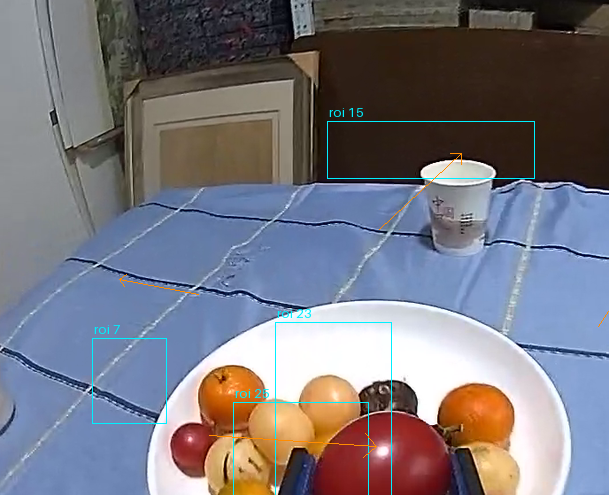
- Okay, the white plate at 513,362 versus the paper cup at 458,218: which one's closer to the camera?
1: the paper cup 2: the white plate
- 2
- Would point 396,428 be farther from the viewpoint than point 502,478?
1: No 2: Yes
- 1
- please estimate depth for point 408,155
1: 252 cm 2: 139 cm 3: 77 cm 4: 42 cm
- 2
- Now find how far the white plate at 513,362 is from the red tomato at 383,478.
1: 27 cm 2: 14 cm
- 1
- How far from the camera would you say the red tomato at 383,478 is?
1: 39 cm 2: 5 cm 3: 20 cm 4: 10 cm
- 4
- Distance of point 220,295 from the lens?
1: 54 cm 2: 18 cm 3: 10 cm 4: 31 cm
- 1
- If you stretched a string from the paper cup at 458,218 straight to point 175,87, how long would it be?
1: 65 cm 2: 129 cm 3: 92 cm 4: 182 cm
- 2
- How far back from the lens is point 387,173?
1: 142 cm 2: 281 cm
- 1
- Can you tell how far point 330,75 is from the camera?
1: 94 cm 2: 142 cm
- 2
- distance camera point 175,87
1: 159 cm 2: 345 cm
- 1
